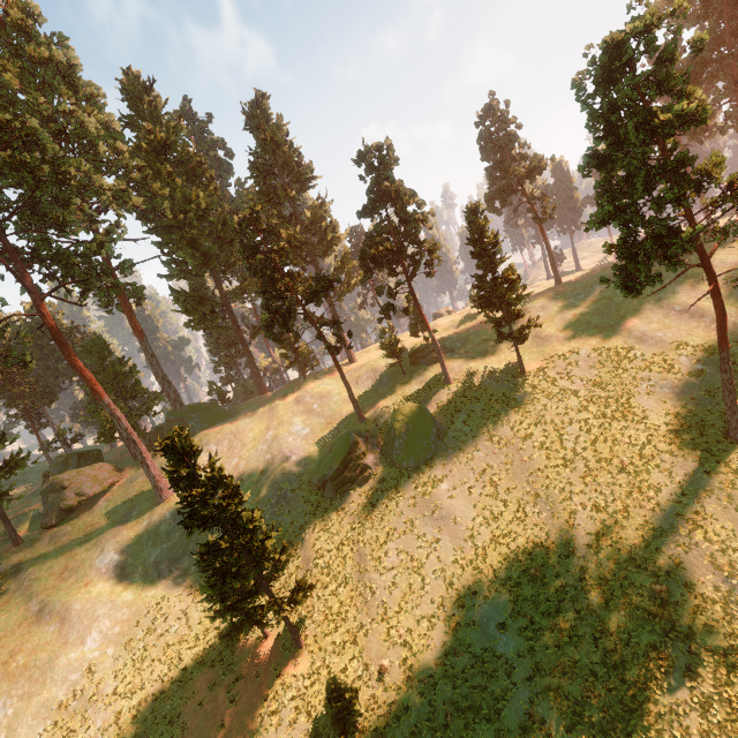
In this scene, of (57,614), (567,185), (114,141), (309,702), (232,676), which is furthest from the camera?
(567,185)

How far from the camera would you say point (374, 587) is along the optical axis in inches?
988

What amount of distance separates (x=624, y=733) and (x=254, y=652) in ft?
71.3

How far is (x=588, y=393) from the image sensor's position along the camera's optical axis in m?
30.9

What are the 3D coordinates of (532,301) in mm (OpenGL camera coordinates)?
(20534, 8489, -46438)

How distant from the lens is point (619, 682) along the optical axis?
687 inches

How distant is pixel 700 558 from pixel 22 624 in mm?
48065

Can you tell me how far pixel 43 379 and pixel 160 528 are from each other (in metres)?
51.0

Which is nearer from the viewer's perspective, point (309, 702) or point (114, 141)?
point (309, 702)

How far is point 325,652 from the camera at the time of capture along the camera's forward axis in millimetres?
23125

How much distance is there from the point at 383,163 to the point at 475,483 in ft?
96.2

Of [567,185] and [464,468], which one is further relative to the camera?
[567,185]

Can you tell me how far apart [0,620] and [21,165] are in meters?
37.6

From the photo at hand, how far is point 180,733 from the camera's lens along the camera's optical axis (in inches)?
892

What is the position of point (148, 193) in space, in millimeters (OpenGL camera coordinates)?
(-31324, 24945, -52344)

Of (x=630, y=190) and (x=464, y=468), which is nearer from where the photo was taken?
(x=630, y=190)

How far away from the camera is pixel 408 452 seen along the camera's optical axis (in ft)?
105

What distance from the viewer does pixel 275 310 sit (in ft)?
114

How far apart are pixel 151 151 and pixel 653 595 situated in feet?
230

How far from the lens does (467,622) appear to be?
21875mm

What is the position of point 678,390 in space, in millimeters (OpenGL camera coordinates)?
(23127, -1593, -27562)

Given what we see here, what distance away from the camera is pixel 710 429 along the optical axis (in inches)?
956

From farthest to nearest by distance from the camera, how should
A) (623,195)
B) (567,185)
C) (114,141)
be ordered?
(567,185)
(114,141)
(623,195)
